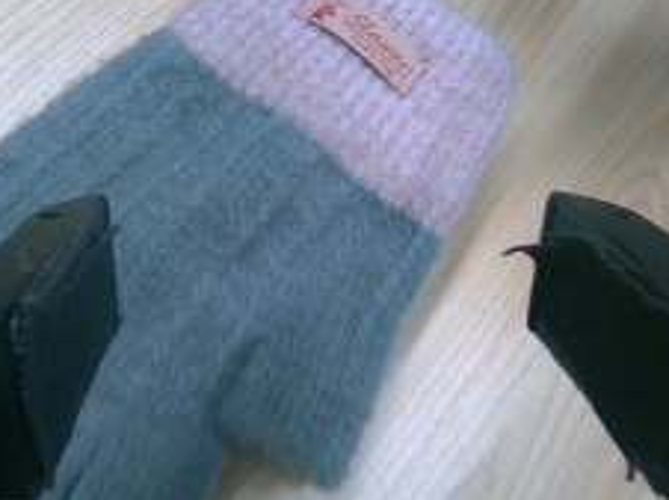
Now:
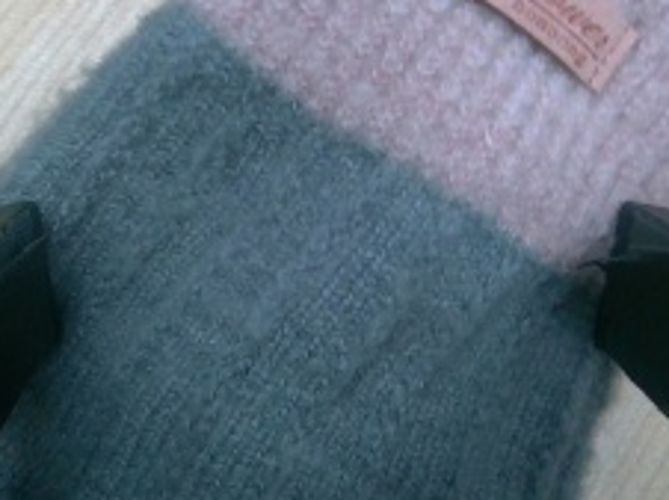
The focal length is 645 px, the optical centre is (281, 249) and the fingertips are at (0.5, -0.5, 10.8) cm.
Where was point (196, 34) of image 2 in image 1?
[172, 42]
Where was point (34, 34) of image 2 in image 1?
[59, 52]
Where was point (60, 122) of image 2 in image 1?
[82, 86]
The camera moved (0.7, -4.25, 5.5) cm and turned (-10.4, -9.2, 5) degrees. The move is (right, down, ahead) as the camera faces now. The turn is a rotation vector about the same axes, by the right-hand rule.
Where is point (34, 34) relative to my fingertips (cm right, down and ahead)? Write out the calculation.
Same point in image 1: (59, 52)
Lens distortion: small
Without the rotation = (59, 52) rotated by (10.4, 9.2, -5) degrees = (137, -56)
Disparity in x = 137 - 34 = 103 px
Pixels from centre = 137 - 281 = -144 px
Depth = (focal length · move right - pixels from centre · move ahead) / disparity = (645 · 0.7 - (-144) · 5.5) / 103 = (451.5 - (-792)) / 103 = 1243.5 / 103 = 12.1 cm
Right of the camera = (x - centre x) · depth / focal length = (34 - 281) · 12.1 / 645 = -4.6 cm
Down from the camera = (y - centre y) · depth / focal length = (34 - 249) · 12.1 / 645 = -4.0 cm
Offset = (right, down, depth) - fingertips = (-4.6, -4.0, 12.1) - (0.5, -0.5, 10.8) = (-5.1, -3.5, 1.3) cm
Would the fingertips close on that exact spot? no
